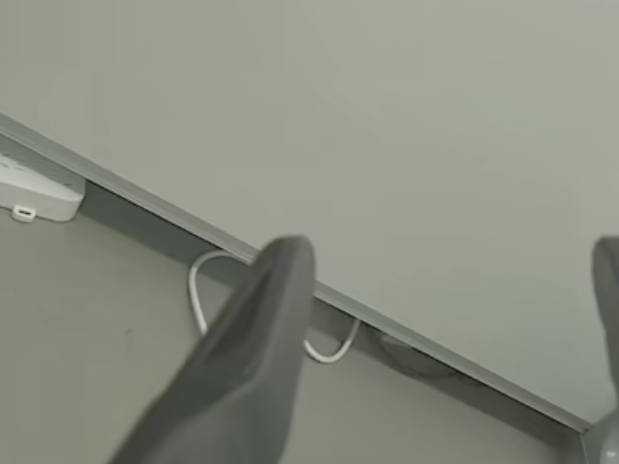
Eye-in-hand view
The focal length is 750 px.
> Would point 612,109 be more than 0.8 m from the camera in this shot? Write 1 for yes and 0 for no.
0
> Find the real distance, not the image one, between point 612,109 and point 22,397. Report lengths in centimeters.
About 55.3 cm
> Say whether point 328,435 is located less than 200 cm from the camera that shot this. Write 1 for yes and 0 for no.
1
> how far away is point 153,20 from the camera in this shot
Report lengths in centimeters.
About 66.1 cm
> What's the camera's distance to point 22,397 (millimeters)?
About 660 mm
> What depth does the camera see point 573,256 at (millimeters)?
About 736 mm
